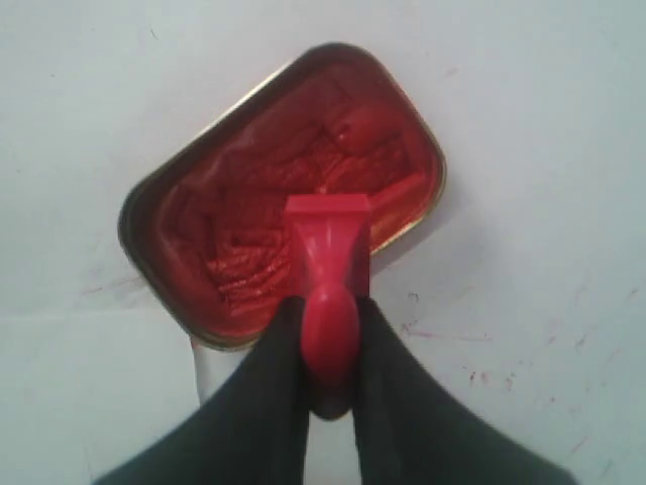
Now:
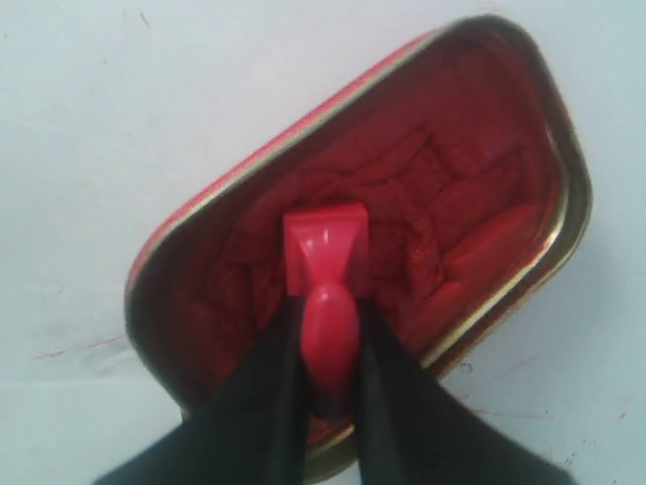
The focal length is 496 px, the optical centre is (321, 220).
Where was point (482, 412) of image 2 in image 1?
[430, 337]
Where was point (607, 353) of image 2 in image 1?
[532, 286]
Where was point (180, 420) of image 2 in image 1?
[188, 342]
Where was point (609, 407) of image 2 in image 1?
[539, 333]
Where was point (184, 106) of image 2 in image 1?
[185, 97]
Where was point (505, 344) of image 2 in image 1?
[445, 279]
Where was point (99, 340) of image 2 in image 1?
[127, 278]
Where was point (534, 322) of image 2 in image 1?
[468, 261]
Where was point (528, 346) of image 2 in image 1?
[465, 280]
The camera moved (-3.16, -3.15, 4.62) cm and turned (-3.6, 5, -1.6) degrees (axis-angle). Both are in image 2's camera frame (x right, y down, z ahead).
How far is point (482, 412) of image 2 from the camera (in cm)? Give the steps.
Same point in image 1: (430, 337)
Lens distortion: small
Corrected for the turn = (430, 337) rotated by (3.6, -5, 1.6) degrees = (382, 305)
Shift in y = 305 - 412 = -107 px
Pixels from centre = 305 - 220 = 85 px
Depth = (focal length * move down - pixels from centre * move ahead) / shift = (496 * (-3.15) - 85 * 4.62) / (-107) = (-1562.4 - 392.7) / (-107) = -1955.1 / (-107) = 18.3 cm
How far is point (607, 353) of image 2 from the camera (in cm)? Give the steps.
Same point in image 1: (532, 286)
Lens distortion: small
Corrected for the turn = (532, 286) rotated by (3.6, -5, 1.6) degrees = (480, 258)
Shift in x = 480 - 607 = -127 px
Pixels from centre = 480 - 321 = 159 px
Depth = (focal length * move right - pixels from centre * move ahead) / shift = (496 * (-3.16) - 159 * 4.62) / (-127) = (-1567.36 - 734.58) / (-127) = -2301.94 / (-127) = 18.1 cm
